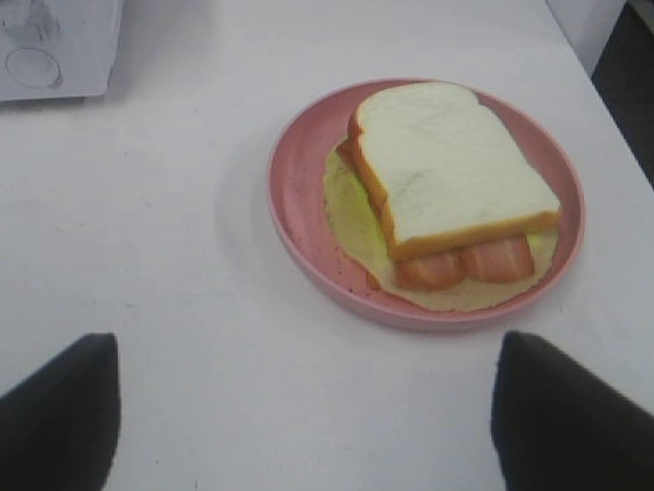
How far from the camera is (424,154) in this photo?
0.424 metres

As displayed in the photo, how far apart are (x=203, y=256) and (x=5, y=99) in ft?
0.664

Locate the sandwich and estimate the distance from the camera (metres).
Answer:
(448, 175), 0.414 metres

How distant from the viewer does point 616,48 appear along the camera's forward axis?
1.607 m

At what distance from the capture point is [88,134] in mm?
492

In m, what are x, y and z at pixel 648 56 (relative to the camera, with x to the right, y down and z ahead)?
(0.765, -0.453, 1.594)

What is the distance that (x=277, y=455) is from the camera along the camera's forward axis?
35.9 cm

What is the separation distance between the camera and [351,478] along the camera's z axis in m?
0.354

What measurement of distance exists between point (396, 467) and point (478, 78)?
1.092ft

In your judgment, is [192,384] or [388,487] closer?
[388,487]

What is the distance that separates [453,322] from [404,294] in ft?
0.124

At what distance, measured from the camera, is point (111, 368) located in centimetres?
11.6

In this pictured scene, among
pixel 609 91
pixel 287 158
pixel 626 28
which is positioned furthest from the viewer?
pixel 626 28

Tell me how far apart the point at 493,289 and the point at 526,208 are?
0.053 m

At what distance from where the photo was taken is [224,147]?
0.491 meters

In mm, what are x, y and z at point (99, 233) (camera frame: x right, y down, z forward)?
(-152, -8, 439)

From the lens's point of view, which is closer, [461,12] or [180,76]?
[180,76]

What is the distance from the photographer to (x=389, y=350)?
399mm
